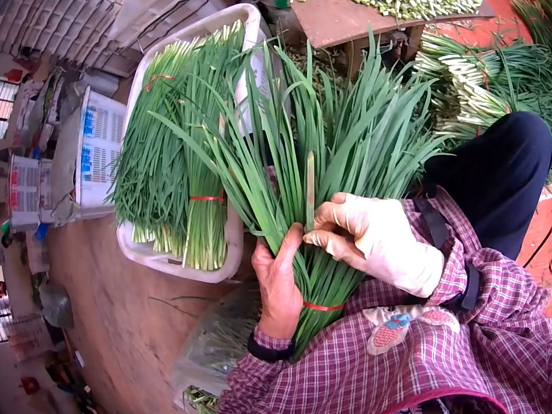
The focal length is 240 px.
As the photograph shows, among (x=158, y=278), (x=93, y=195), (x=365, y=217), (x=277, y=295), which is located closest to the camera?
(x=365, y=217)

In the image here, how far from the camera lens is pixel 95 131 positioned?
99.1cm

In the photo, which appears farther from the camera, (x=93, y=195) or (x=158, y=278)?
(x=158, y=278)

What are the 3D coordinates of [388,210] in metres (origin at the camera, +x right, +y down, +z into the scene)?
(0.111, 0.003, 0.224)

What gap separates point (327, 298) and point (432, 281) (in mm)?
152

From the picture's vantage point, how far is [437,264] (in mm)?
208

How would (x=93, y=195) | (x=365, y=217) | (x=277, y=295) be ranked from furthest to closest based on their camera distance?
(x=93, y=195)
(x=277, y=295)
(x=365, y=217)

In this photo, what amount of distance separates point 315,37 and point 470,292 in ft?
1.47

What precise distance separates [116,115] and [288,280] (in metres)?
1.43

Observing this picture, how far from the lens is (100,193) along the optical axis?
0.92m

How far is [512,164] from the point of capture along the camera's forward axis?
0.701 feet

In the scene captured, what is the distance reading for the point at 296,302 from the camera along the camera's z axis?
294 mm

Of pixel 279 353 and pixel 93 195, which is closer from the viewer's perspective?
pixel 279 353

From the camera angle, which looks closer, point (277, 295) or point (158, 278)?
point (277, 295)

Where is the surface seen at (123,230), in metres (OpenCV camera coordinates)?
(-0.484, 0.073, 0.658)

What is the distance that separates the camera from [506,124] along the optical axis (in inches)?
8.61

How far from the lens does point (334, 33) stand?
336 mm

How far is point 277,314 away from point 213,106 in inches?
16.32

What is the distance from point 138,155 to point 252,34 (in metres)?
0.42

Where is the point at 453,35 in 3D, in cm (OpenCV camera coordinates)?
(61.5, -63.8, 53.9)

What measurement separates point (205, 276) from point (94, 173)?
95.1 centimetres

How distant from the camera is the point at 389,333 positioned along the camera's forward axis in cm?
21.5

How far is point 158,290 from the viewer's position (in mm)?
1059
